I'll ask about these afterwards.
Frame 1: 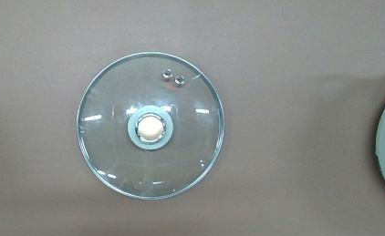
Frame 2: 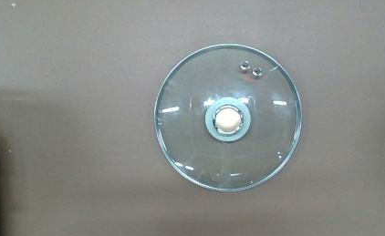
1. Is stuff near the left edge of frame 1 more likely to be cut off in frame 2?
no
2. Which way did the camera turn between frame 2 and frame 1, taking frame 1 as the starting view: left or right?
left
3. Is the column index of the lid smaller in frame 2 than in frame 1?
no
